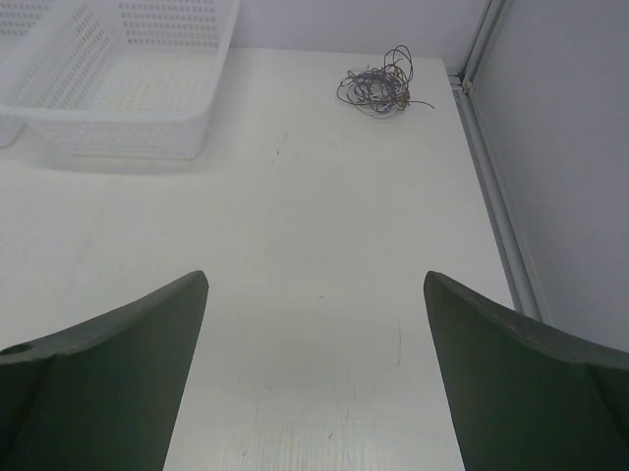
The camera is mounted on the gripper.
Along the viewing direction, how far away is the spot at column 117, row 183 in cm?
51.8 centimetres
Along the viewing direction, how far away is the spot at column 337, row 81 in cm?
68.4 centimetres
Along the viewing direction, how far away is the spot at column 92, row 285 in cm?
42.9 centimetres
